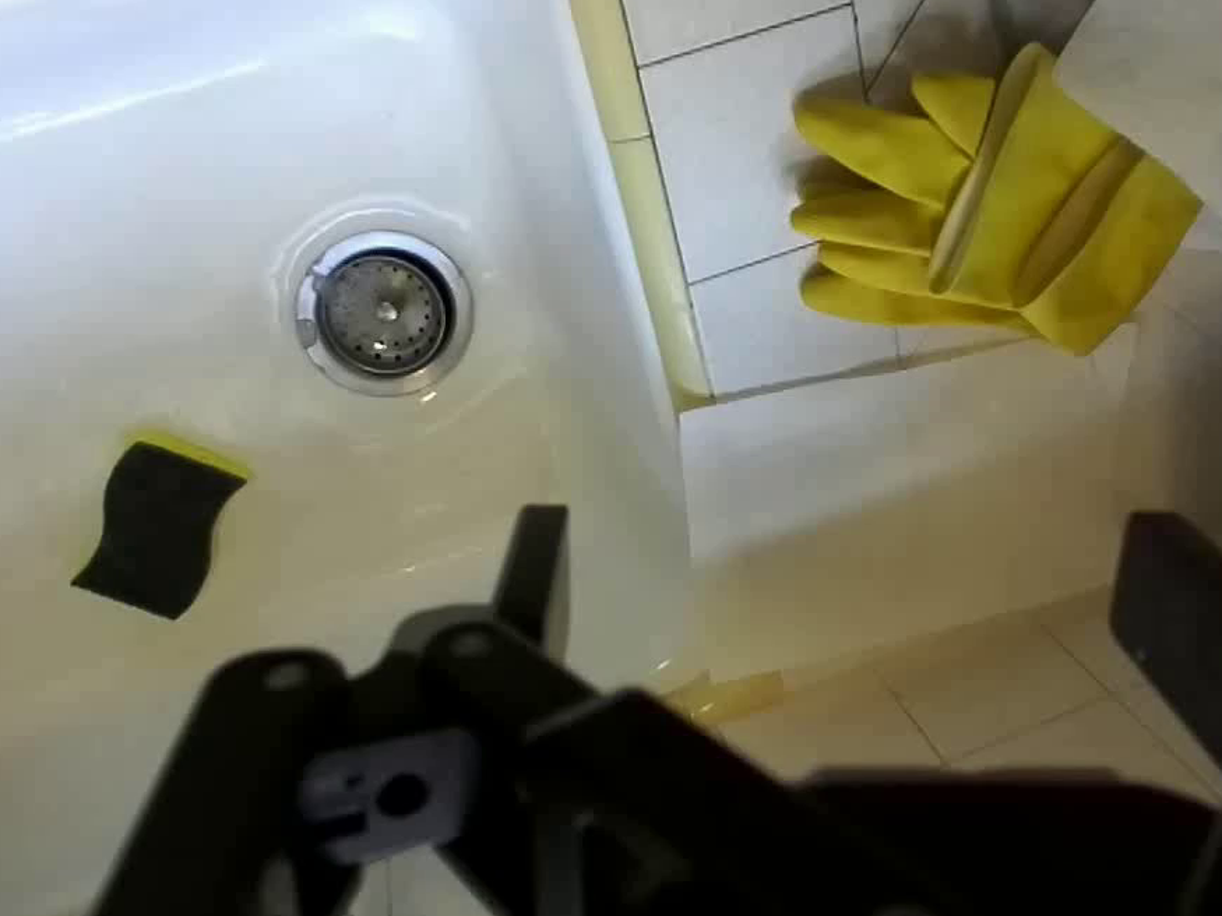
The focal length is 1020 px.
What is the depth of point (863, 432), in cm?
59.0
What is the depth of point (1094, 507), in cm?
66.1
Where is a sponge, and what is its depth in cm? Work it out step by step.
Position in the image: (175, 481)
Opposite edges: (130, 604), (192, 444)
Apparent size = √((192 − 130)² + (604 − 444)²) = 172 px
Physical size ≈ 11.6 cm
Distance from the camera = focal length × physical size / apparent size = 1020 × 11.6 / 172 = 68.8 cm
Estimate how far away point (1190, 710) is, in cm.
13.9
